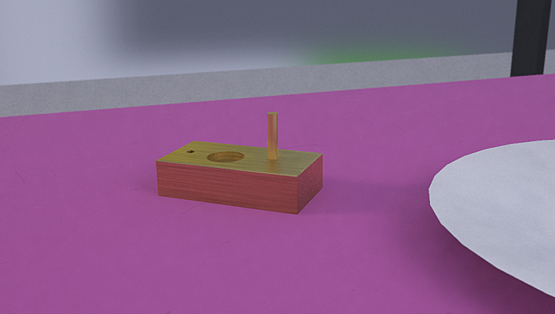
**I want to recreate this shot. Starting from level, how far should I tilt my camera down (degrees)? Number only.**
17

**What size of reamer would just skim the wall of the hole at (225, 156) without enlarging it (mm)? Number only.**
19

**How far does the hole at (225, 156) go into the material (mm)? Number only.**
4

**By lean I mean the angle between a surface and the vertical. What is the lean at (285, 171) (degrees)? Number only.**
88

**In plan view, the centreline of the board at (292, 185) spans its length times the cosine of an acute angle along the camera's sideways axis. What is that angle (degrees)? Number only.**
22

